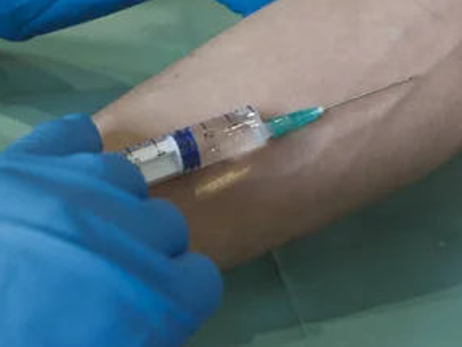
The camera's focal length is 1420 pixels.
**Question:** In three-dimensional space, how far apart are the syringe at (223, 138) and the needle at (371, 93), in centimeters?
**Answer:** I'd say 6.5 cm.

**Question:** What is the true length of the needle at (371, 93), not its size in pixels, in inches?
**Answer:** Looks like 1.5 in.

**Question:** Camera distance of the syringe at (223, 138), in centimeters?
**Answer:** Its depth is about 53.4 cm.

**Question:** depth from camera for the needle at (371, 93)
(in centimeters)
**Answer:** Around 56.0 cm.

